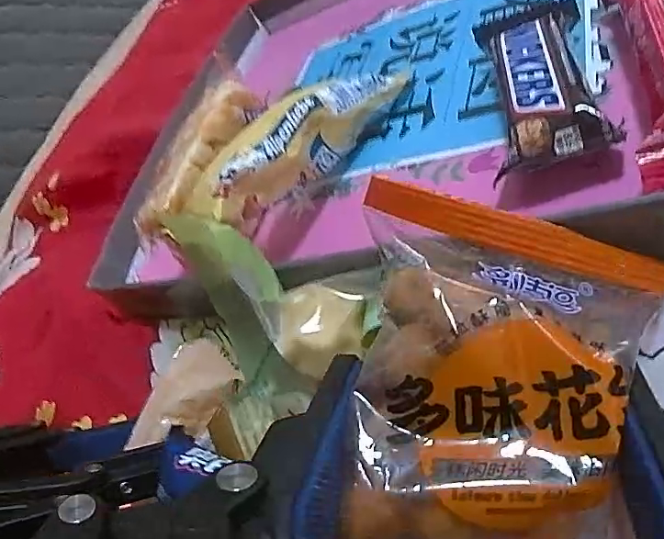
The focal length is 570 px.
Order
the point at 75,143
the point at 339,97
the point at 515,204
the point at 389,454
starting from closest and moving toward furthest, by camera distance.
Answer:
1. the point at 389,454
2. the point at 515,204
3. the point at 339,97
4. the point at 75,143

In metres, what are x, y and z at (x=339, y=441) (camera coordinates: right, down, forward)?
(0.000, 0.030, 0.098)

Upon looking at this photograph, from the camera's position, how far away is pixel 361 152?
231mm

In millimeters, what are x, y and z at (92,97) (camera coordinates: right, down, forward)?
(-278, -179, 573)

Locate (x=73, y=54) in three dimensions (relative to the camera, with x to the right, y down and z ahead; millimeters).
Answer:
(-403, -295, 733)

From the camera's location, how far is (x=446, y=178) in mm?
192

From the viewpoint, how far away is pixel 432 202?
0.365ft

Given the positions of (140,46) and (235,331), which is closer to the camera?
(235,331)

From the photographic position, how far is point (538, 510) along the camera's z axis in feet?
0.290

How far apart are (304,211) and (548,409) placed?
15.9cm

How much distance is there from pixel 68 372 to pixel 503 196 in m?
0.250

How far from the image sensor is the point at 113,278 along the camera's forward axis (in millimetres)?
280

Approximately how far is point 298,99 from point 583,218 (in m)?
0.134

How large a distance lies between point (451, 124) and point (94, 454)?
202 millimetres

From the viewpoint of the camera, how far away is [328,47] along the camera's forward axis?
1.016ft

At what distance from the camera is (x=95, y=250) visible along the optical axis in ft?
1.208

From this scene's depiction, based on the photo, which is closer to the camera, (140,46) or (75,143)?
(75,143)

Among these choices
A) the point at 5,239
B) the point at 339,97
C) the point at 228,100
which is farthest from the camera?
the point at 5,239

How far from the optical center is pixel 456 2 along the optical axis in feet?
0.833

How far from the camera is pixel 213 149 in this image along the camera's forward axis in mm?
235

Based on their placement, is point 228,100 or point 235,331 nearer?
point 235,331

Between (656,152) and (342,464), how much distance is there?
0.101m

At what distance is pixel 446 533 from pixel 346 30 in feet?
0.930
